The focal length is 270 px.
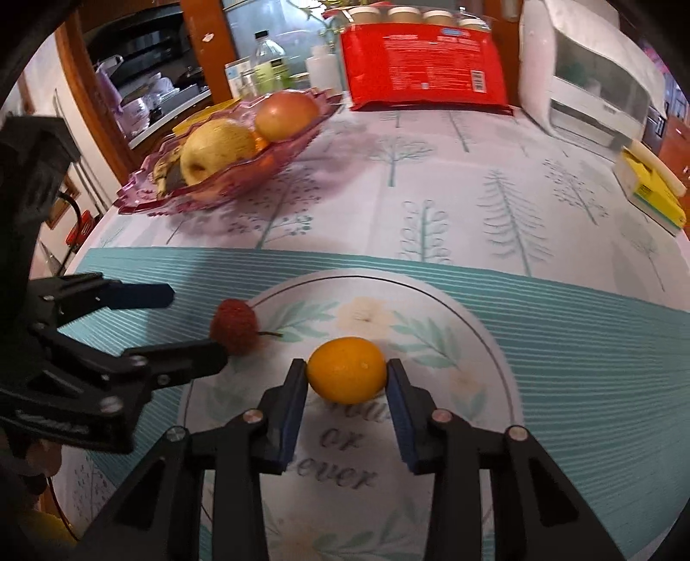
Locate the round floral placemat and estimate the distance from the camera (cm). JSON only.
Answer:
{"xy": [487, 345], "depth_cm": 13.5}

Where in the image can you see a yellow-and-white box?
(651,190)

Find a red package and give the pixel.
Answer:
(422,69)

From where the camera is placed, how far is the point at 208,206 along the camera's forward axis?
8.36 inches

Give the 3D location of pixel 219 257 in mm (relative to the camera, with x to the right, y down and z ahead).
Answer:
(-108, -34, 205)

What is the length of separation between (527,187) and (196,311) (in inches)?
12.92

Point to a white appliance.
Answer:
(591, 86)

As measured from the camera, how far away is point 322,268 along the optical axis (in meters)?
0.182

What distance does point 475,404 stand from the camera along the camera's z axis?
0.391ft

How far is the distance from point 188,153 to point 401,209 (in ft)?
0.597

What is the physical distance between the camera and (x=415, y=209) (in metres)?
0.203

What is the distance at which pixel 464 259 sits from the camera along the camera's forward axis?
170 mm

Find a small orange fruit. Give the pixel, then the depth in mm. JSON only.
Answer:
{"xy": [347, 370], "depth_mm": 105}

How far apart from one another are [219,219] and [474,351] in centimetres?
25.1

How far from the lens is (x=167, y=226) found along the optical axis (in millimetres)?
254

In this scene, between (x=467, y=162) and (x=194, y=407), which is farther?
(x=467, y=162)

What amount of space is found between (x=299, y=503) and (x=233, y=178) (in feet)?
0.691

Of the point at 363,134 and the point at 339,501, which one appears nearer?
the point at 339,501

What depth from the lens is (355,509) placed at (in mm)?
99

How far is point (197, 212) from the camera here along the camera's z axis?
255mm

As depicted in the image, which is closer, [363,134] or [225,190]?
[225,190]

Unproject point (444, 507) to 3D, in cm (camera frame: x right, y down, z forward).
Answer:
(2.2, 4.6, 4.2)
